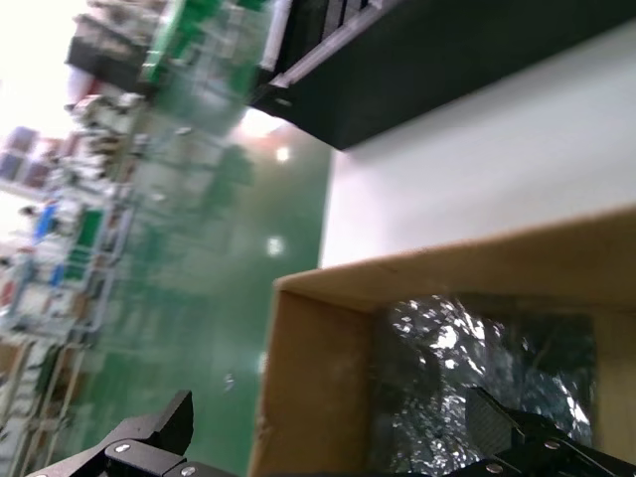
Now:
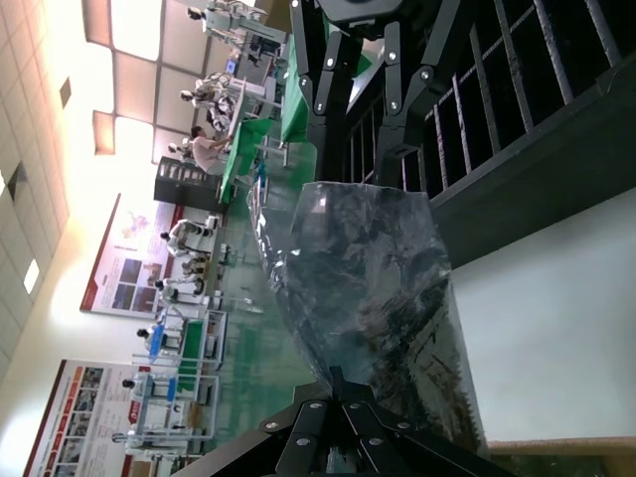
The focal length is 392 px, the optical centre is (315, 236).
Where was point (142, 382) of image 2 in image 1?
[21, 263]
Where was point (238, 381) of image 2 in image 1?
[134, 279]
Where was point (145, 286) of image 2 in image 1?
[37, 161]
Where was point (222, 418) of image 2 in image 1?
[110, 314]
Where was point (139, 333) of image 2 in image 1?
[23, 211]
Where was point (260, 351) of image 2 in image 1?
[163, 251]
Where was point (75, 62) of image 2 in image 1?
out of view
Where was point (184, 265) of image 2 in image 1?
[90, 143]
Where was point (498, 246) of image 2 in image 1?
[502, 81]
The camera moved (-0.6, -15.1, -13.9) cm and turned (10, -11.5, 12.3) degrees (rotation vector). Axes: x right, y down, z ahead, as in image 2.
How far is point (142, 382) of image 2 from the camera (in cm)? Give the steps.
Match in image 1: (21, 263)
Lens distortion: small
Without the rotation = (21, 263) rotated by (-10, 11.5, -12.3) degrees = (138, 376)
Shift in y = 376 - 382 = -6 px, too small to triangulate
Depth by eye ≈ 613.3 cm
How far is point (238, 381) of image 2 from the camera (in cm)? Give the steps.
Match in image 1: (134, 279)
Lens distortion: small
Without the rotation = (134, 279) rotated by (-10, 11.5, -12.3) degrees = (237, 374)
Shift in y = 374 - 381 = -7 px, too small to triangulate
Depth by eye ≈ 516.7 cm
